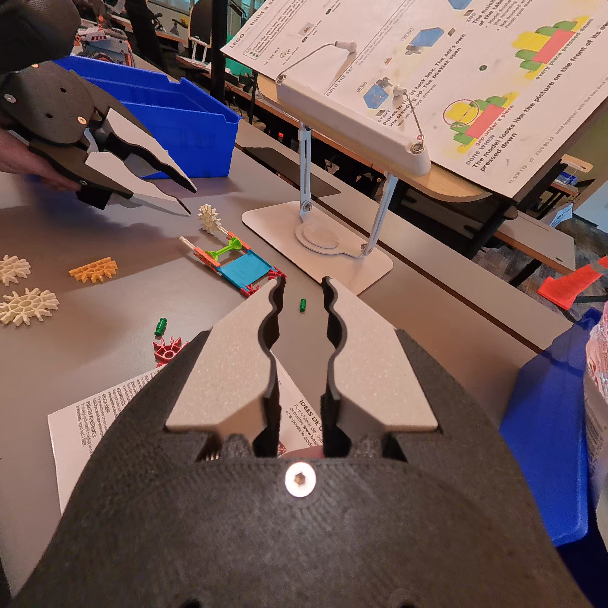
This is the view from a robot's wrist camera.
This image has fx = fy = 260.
Input: How far away from the viewer does point (427,305) sit?
Output: 37.8 centimetres.
Input: Between point (421,99) and point (588,305), which is nearer the lens?
Output: Point (421,99).
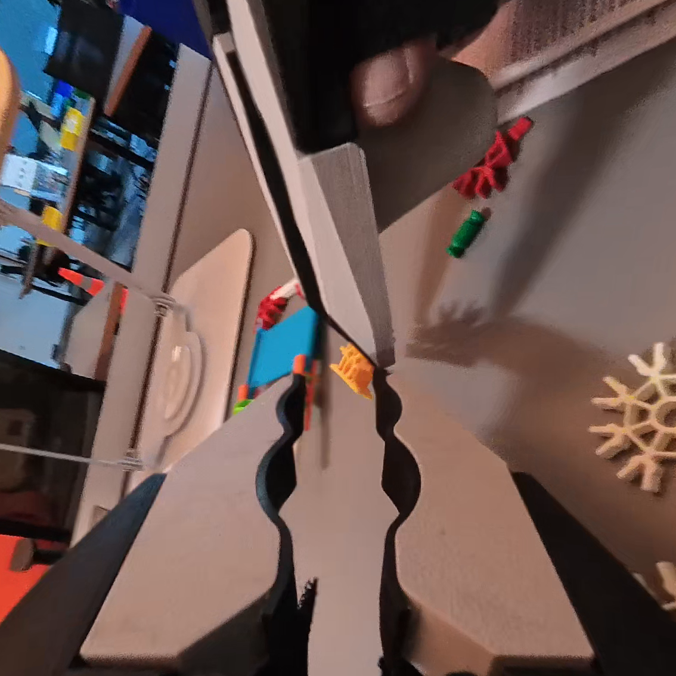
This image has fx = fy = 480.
Input: How far away from the viewer does point (399,473) sit?
Output: 9.6 centimetres.
Input: Between point (178,19) and point (555,604), which is nearer the lens?
Output: Point (555,604).
